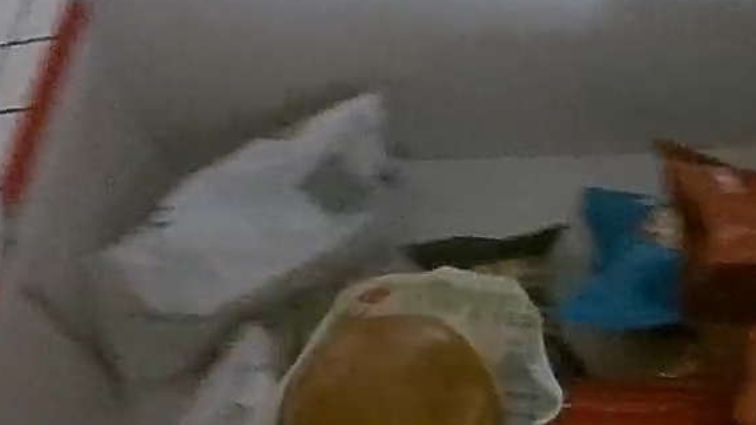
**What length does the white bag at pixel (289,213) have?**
Approximately 11.5cm

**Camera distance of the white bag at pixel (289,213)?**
Approximately 35.1cm

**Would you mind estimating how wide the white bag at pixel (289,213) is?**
Approximately 5.6cm

